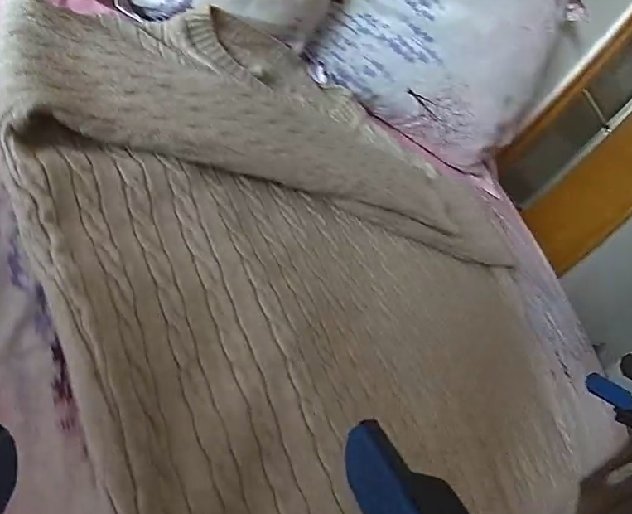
**Question:** Camera-wise, the sweater at (x=251, y=291) or the spot at (x=128, y=9), which is closer?
**Answer:** Going with the sweater at (x=251, y=291).

**Question:** What's the depth to the spot at (x=344, y=322)?
**Answer:** Its depth is about 26.6 cm.

**Question:** What depth does the camera see the spot at (x=518, y=369) at?
**Answer:** Looks like 39.5 cm.

**Question:** Is the spot at (x=231, y=463) less than 6.9 cm out from the lens?
**Answer:** no

**Question:** Straight-line distance, the spot at (x=344, y=322) to the sweater at (x=251, y=291)?
**Answer:** About 6.1 cm apart.

**Question:** Guess how far the spot at (x=3, y=273) is from the lens.
**Answer:** Looks like 16.2 cm.

**Question:** Looking at this photo, would you say the spot at (x=571, y=166) is nearer to the camera than the spot at (x=299, y=122)?
**Answer:** no

**Question:** What's the spatial distance between the spot at (x=518, y=369) and the spot at (x=231, y=463)?
**Answer:** Looks like 30.2 cm.

